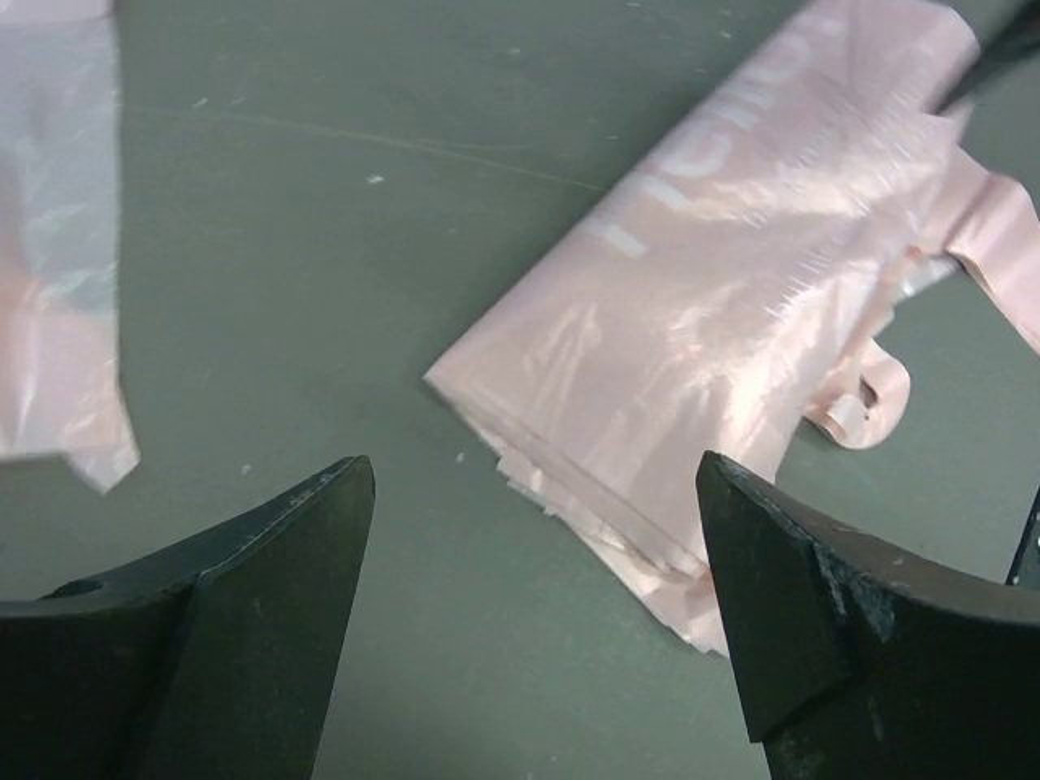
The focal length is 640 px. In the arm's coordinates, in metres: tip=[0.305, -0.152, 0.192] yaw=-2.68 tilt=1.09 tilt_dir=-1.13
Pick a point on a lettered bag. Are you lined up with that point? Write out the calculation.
Lettered bag: pixel (709, 309)
Spot straight below the gripper: (528, 505)
Gap right in the image ≈ 0.087 m
Gap up in the image ≈ 0.091 m
Image right, in the arm's axes = (cos(yaw), sin(yaw)) = (cos(-2.68), sin(-2.68)) = (-0.895, -0.445)
Image up, in the arm's axes = (-sin(yaw), cos(yaw)) = (0.445, -0.895)
Move = gap right × image right + gap up × image up = 0.087 × (-0.895, -0.445) + 0.091 × (0.445, -0.895) = (-0.037, -0.120) m
Target = tip + move = (0.305, -0.152) + (-0.037, -0.120) = (0.268, -0.272) m
Length of the move = √((-0.037)² + (-0.120)²) = 0.126 m
Lined up (within 0.02 m)? 0.126 ≥ 0.02, so no
